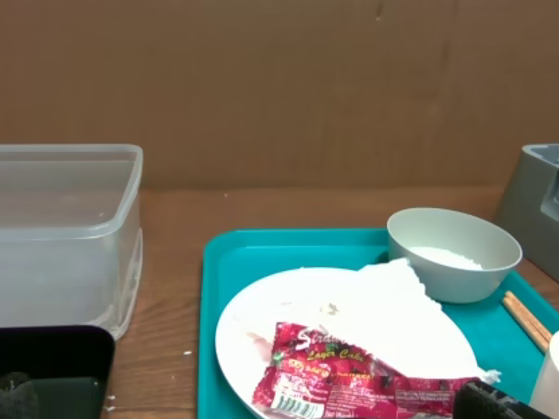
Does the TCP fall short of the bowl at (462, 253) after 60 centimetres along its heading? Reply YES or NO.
NO.

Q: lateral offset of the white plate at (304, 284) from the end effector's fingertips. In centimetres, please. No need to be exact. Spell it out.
Five centimetres to the right.

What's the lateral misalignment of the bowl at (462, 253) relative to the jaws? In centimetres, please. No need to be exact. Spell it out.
Twenty-two centimetres to the right.

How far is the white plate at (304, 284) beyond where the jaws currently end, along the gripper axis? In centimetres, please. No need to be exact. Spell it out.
Twenty-six centimetres.

